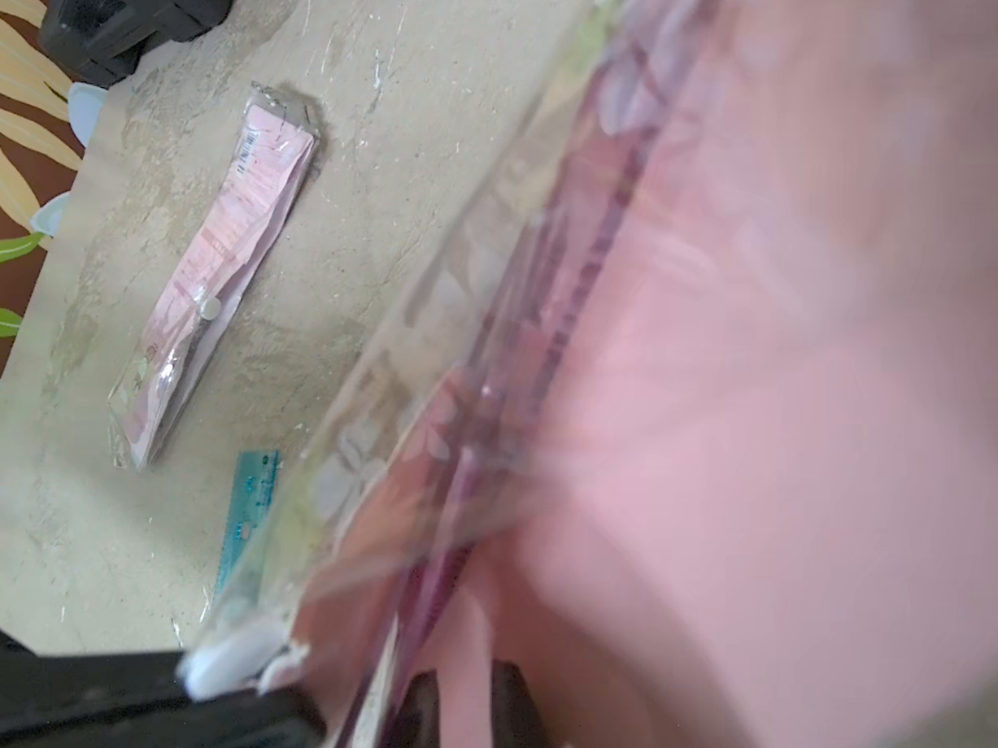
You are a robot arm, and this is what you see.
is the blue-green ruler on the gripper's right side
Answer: nope
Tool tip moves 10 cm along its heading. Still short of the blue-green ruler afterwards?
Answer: yep
